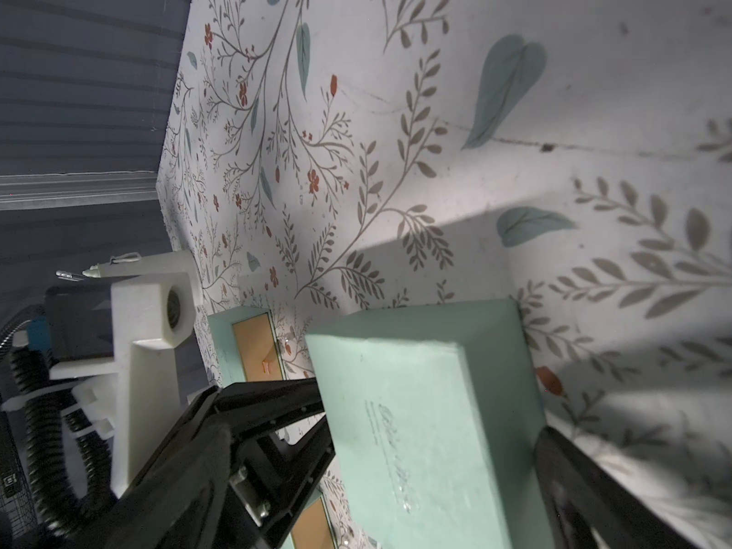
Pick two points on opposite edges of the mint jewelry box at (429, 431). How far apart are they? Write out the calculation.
Real size ≈ 8.6 cm
Endpoints: (333, 439), (544, 422)
Apparent size = sqrt((544 - 333)^2 + (439 - 422)^2) = 212 px
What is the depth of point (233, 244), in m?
0.33
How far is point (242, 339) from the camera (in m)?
0.27
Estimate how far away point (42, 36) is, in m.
0.31
